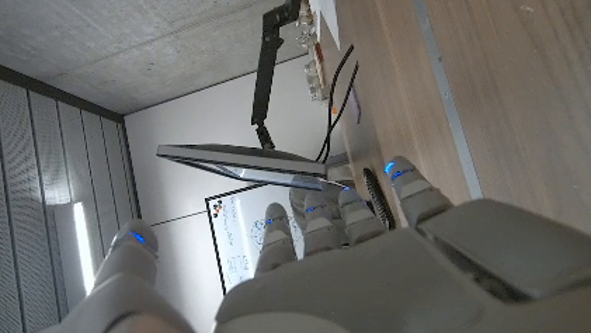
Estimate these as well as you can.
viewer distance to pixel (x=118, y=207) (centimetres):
213
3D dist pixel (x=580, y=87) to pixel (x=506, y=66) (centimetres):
5
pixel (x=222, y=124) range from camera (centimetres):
240
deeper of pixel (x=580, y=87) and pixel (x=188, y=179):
pixel (x=188, y=179)
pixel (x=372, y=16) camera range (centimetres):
42
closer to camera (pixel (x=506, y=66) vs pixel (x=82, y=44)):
pixel (x=506, y=66)
